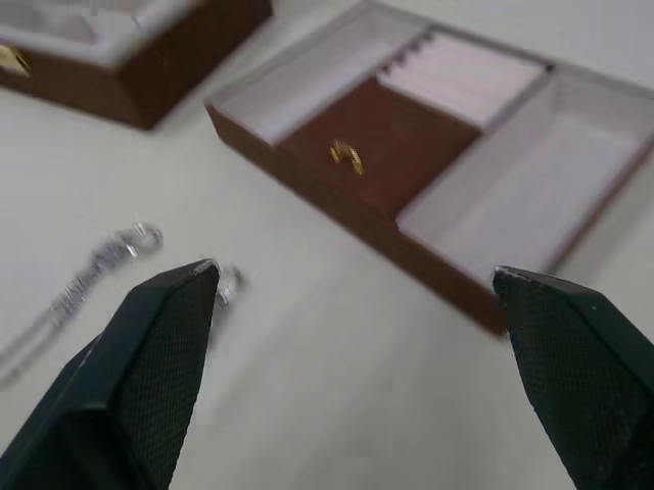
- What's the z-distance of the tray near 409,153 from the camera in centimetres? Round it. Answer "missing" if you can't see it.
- about 19 cm
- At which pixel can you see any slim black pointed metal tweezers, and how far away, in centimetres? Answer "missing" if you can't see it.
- missing
